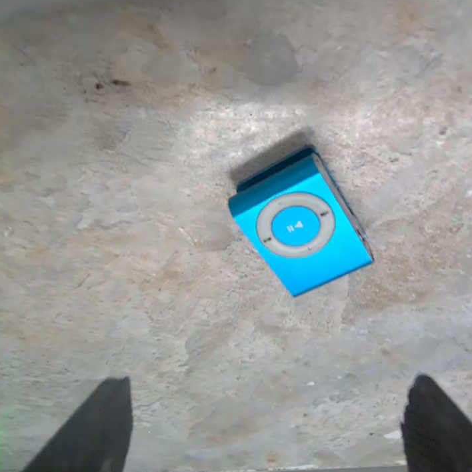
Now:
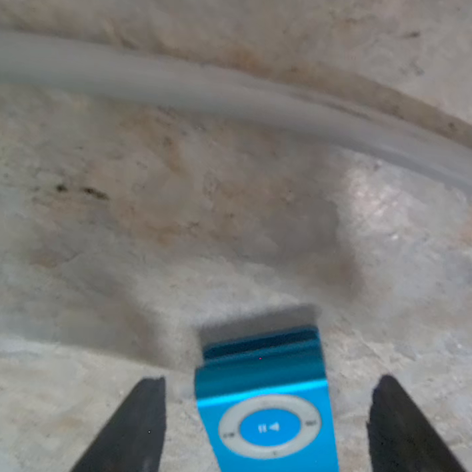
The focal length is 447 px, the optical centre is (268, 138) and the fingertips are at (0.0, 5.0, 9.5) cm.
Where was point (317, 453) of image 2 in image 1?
[342, 242]
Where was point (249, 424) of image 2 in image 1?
[278, 226]
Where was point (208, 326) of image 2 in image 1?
[234, 167]
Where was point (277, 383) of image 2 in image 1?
[287, 186]
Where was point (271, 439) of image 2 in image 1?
[301, 237]
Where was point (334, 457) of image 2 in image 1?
[359, 245]
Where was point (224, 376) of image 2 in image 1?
[250, 196]
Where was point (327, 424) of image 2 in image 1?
[338, 212]
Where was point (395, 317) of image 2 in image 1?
[376, 119]
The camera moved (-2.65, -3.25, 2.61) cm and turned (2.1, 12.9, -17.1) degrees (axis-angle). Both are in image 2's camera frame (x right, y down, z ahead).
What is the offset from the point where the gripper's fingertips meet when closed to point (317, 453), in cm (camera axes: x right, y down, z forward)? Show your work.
In image 1: (342, 242)
Lens distortion: small
Corrected for the turn = (342, 242) rotated by (-2.1, -12.9, 17.1) degrees = (206, 261)
Parallax in y = 261 − 453 = -192 px
Pixels from centre = 261 − 138 = 123 px
Depth = (focal length × move down − pixels from centre × move ahead) ÷ parallax = (447 × (-3.25) − 123 × 2.61) ÷ (-192) = (-1452.75 − 321.03) ÷ (-192) = -1773.78 ÷ (-192) = 9.2 cm
Right of the camera ≈ 1.0 cm
Down from the camera ≈ 6.1 cm
From the fingertips = (right, down, depth) − fingertips = (1.0, 6.1, 9.2) − (0.0, 5.0, 9.5) = (1.0, 1.1, -0.3) cm
Would the fingertips close on that exact spot? yes
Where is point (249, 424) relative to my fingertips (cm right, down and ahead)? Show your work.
In image 1: (278, 226)
Lens distortion: small
Corrected for the turn = (278, 226) rotated by (-2.1, -12.9, 17.1) degrees = (147, 229)
Parallax in y = 229 − 424 = -195 px
Pixels from centre = 229 − 138 = 91 px
Depth = (focal length × move down − pixels from centre × move ahead) ÷ parallax = (447 × (-3.25) − 91 × 2.61) ÷ (-195) = (-1452.75 − 237.51) ÷ (-195) = -1690.26 ÷ (-195) = 8.7 cm
Right of the camera ≈ -0.3 cm
Down from the camera ≈ 5.2 cm
From the fingertips = (right, down, depth) − fingertips = (-0.3, 5.2, 8.7) − (0.0, 5.0, 9.5) = (-0.3, 0.2, -0.8) cm
Would the fingertips close on that exact spot? yes
